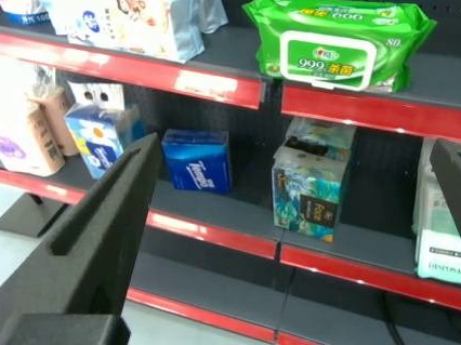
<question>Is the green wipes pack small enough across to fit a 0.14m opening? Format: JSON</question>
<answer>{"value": true}</answer>
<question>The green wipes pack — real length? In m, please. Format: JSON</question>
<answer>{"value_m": 0.184}</answer>
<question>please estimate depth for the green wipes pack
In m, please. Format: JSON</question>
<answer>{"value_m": 0.417}</answer>
